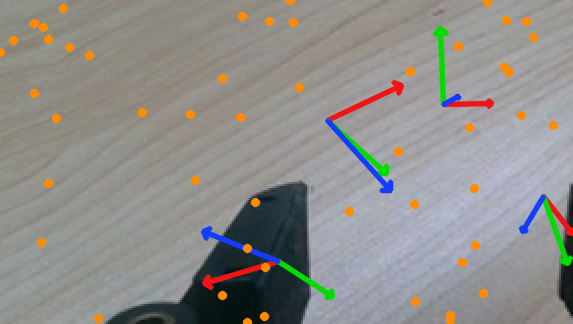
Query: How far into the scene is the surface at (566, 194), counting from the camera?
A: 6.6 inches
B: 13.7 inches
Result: A
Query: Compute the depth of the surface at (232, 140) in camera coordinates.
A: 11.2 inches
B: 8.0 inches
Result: B
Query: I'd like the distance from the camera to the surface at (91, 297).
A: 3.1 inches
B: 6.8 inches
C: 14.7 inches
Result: B
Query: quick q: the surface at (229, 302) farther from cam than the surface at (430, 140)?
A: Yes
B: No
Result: B
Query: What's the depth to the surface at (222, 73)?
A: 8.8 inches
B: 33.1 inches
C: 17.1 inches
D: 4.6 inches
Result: A
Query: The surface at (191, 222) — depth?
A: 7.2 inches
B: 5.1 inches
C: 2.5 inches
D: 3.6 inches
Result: A
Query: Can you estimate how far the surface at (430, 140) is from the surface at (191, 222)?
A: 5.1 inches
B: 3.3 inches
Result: B
